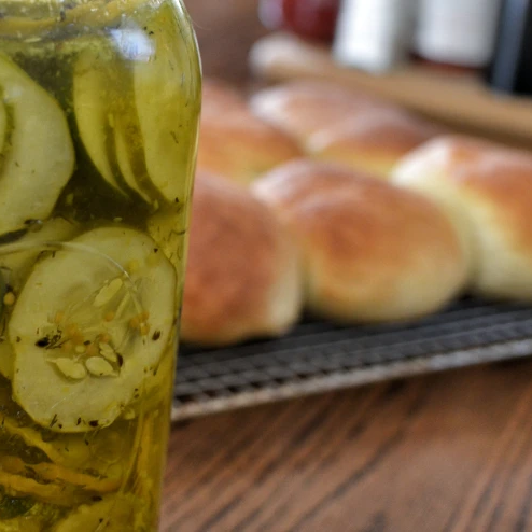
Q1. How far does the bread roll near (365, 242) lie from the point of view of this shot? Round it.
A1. 60 cm.

